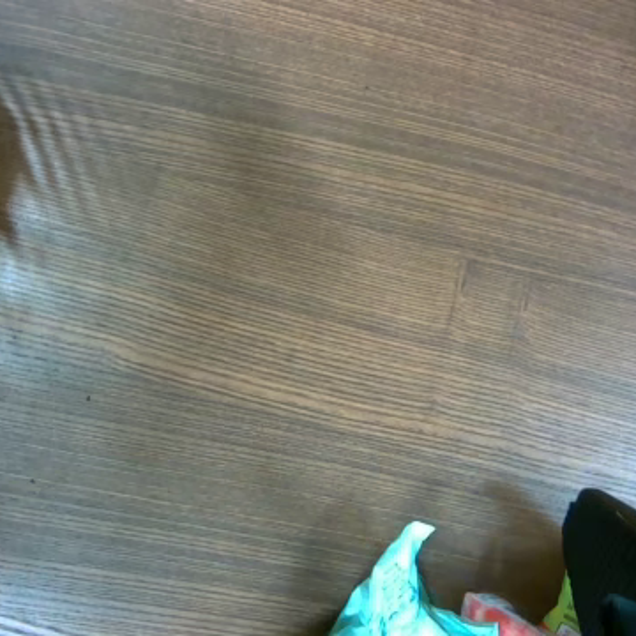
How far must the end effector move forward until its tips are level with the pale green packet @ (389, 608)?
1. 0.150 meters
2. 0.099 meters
2. 0.099 meters
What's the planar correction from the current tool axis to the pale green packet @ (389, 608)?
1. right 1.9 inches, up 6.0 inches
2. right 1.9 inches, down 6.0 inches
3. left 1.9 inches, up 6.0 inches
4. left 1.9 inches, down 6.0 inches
2. right 1.9 inches, down 6.0 inches
